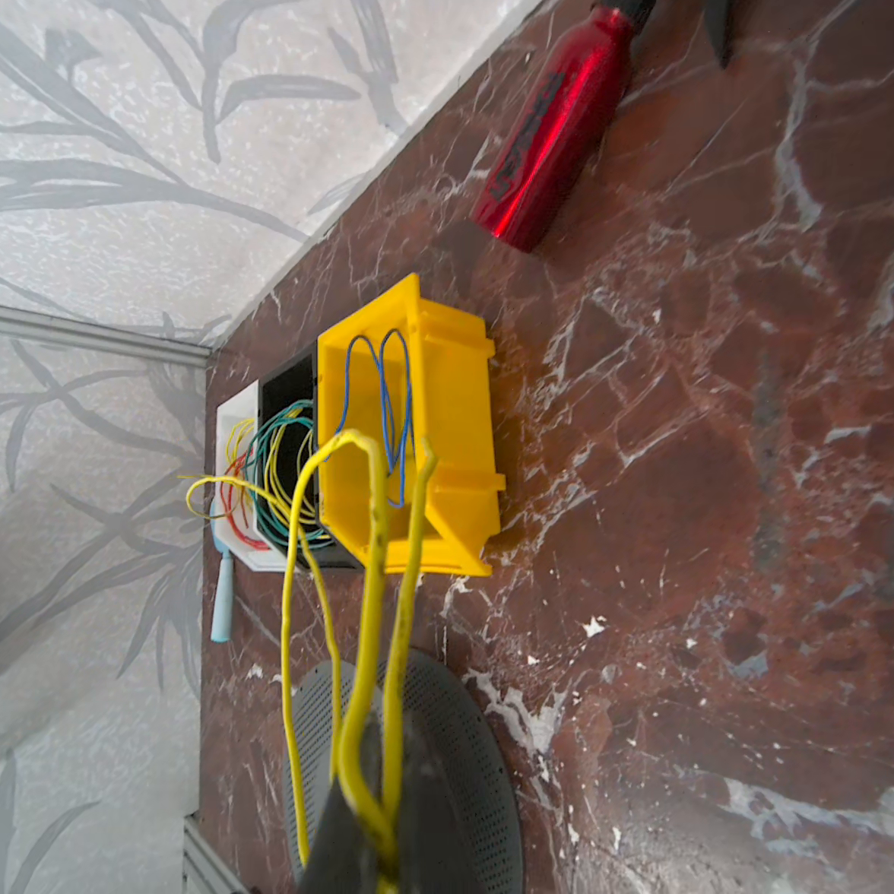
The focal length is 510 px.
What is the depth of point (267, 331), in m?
0.706
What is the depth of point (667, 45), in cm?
28.4
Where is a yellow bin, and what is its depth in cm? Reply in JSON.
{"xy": [442, 334], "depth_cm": 33.3}
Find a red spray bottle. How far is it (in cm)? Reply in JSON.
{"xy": [579, 87], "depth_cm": 28.4}
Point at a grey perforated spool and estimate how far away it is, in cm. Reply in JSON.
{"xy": [442, 708], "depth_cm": 37.7}
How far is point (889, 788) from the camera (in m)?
0.193
